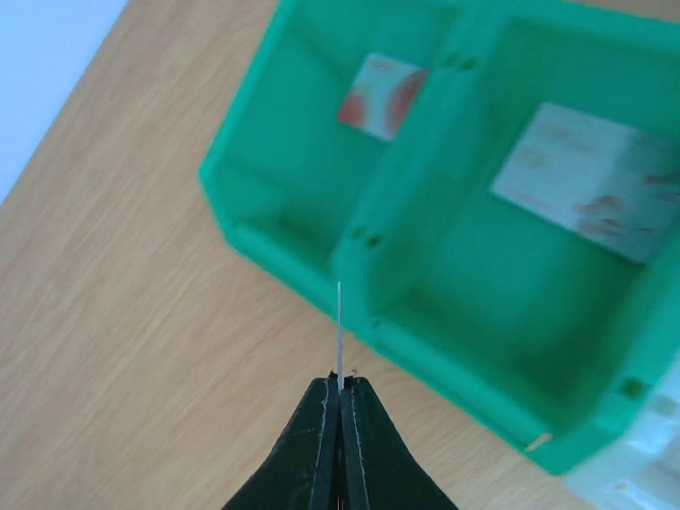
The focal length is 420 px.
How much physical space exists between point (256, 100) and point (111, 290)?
0.263 m

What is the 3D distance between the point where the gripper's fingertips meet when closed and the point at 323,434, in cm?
2.5

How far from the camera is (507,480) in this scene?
0.738 feet

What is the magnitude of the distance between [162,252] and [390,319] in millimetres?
243

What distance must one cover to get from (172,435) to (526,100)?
0.355 m

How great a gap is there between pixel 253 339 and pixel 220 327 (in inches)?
1.36

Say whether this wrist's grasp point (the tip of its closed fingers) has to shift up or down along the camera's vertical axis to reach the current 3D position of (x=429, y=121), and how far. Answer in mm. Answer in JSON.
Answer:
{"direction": "up", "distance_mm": 92}

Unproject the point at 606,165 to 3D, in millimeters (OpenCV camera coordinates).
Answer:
(141, -46, 217)

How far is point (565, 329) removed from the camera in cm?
21.7

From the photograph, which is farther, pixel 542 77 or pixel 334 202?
pixel 334 202

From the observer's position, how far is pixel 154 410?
35.5 centimetres

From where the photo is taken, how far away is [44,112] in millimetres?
484

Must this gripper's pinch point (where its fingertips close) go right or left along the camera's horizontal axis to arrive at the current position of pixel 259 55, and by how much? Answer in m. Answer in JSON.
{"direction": "left", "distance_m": 0.046}

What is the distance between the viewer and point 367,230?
0.195 meters

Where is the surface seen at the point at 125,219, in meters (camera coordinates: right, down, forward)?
(-0.206, -0.032, 0.406)

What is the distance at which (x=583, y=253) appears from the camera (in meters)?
0.218

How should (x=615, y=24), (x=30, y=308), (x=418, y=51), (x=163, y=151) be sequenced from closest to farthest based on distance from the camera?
1. (x=615, y=24)
2. (x=418, y=51)
3. (x=163, y=151)
4. (x=30, y=308)

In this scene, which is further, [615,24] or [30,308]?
[30,308]

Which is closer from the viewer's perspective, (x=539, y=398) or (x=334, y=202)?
(x=539, y=398)

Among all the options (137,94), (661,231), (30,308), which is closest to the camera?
(661,231)

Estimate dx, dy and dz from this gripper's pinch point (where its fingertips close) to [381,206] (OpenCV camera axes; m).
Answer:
(0.020, -0.055, 0.097)

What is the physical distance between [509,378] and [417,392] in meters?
0.058

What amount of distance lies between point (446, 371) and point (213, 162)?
0.177m

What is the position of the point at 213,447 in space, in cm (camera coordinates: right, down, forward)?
(-9.6, 15.1, 32.1)

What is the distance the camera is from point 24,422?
442mm

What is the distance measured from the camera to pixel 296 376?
294 millimetres

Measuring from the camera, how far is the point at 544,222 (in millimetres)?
229
